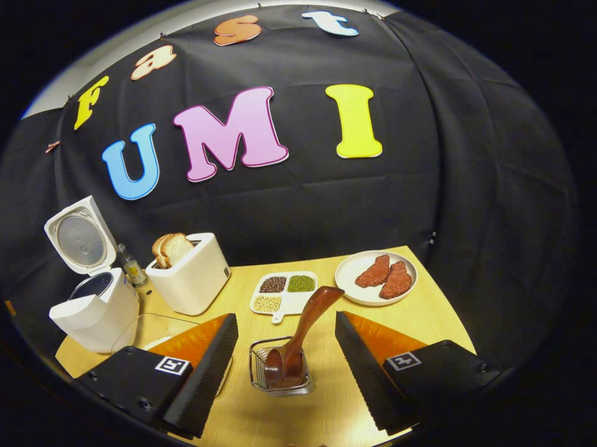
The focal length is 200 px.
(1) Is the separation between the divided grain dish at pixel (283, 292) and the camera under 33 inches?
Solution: yes
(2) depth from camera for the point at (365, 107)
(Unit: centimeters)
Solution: approx. 52.9 centimeters
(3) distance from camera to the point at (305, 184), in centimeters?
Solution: approx. 62.9 centimeters
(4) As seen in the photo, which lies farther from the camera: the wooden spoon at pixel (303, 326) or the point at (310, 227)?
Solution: the point at (310, 227)
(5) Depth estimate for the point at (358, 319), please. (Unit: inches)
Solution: approx. 4.9 inches
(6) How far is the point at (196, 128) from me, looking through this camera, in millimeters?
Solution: approx. 531 millimeters
